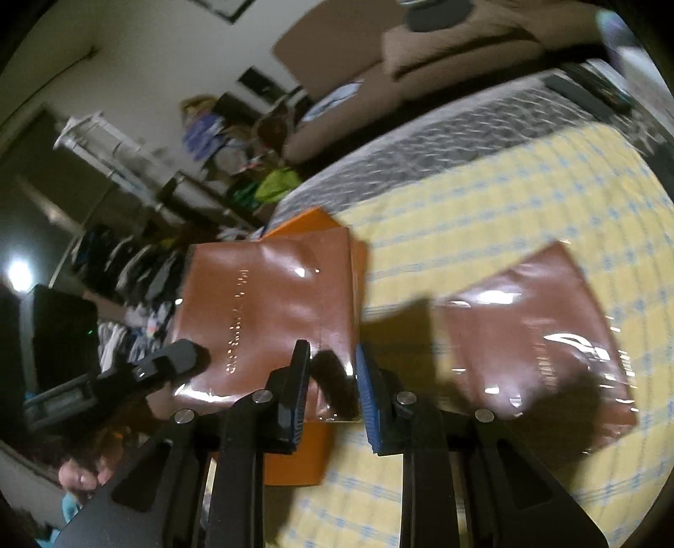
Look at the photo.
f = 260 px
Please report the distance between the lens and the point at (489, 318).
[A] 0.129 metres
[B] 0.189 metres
B
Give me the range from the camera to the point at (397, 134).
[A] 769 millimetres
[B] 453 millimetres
B
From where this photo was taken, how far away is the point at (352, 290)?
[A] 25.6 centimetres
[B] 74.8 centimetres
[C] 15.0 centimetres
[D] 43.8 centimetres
C
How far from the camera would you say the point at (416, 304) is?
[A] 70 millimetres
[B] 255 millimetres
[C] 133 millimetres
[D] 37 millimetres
B
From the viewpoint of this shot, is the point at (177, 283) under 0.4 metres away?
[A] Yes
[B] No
B
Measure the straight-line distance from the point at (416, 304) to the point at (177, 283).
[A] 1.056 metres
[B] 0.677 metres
A
